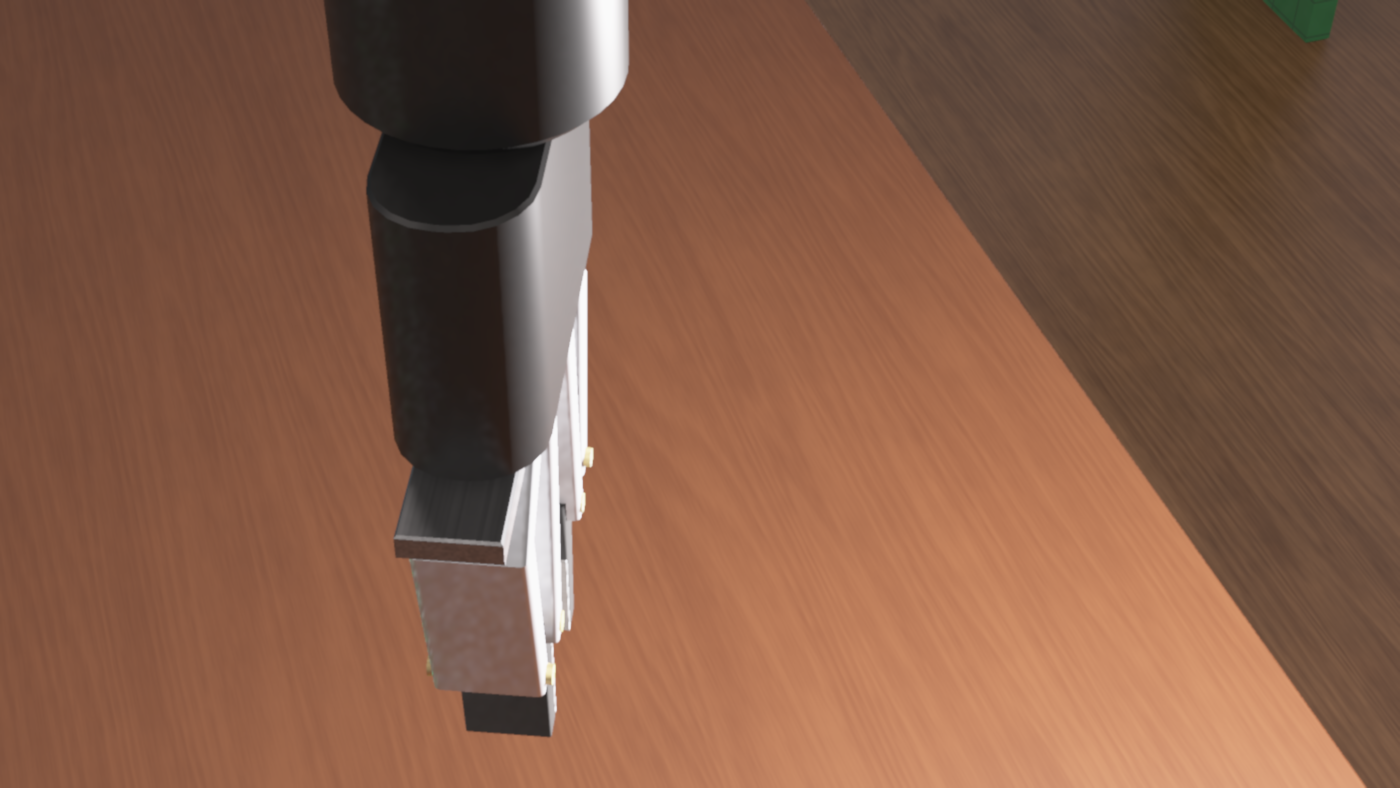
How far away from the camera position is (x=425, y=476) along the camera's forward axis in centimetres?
40.6

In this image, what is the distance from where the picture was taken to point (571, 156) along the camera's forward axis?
0.415m

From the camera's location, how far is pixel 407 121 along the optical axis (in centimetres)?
37.4

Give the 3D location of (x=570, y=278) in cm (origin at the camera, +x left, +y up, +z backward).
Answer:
(2.5, 2.3, -42.6)

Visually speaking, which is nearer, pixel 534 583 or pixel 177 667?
pixel 534 583

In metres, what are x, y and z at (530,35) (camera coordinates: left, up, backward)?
(0.028, 0.060, -0.363)

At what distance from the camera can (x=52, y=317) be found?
3.838ft

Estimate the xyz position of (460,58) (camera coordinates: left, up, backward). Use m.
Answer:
(0.040, 0.056, -0.363)

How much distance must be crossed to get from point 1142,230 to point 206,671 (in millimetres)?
1658

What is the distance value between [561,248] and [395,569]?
2.120ft

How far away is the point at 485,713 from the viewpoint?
488mm

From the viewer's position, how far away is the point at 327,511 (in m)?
1.062

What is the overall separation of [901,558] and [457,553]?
0.664m

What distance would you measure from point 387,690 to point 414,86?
64.4 centimetres

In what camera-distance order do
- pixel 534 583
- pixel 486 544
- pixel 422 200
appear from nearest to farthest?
pixel 422 200 → pixel 486 544 → pixel 534 583

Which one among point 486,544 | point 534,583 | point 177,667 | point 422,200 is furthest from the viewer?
point 177,667

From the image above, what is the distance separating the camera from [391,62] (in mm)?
367

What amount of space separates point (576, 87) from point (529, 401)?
59mm

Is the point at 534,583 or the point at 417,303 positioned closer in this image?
the point at 417,303

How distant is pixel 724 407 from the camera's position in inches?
44.18

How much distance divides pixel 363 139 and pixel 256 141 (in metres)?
0.063

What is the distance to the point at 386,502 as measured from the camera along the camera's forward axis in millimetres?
1067
